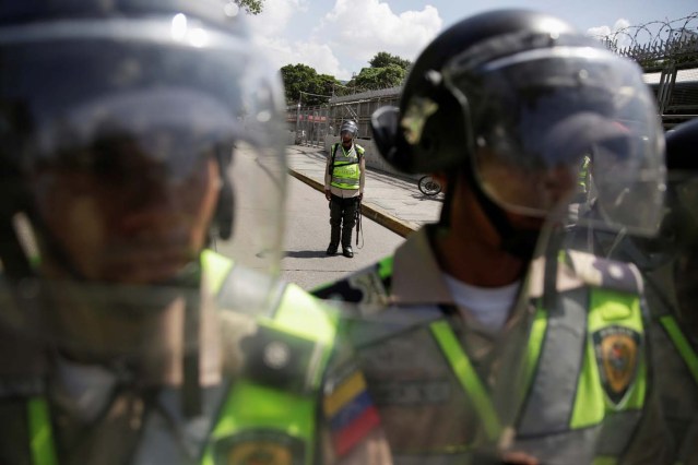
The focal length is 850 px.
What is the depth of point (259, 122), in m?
0.980
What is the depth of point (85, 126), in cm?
84.0
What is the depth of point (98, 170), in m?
0.847
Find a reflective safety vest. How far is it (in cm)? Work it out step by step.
Pixel: (574, 364)
Edges: (394, 451), (641, 350)
Span in pixels = √((641 - 394)² + (451 - 350)²) = 267 px
Physical span ≈ 34.9 cm
Distance from the camera = focal length × physical span / span in pixels = 850 × 34.9 / 267 = 111.1 cm
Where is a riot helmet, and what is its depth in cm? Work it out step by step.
Pixel: (529, 119)
Edges: (404, 84), (662, 156)
Span in pixels = √((662 - 404)² + (156 - 84)²) = 268 px
Physical span ≈ 35.1 cm
Distance from the camera = focal length × physical span / span in pixels = 850 × 35.1 / 268 = 111.3 cm
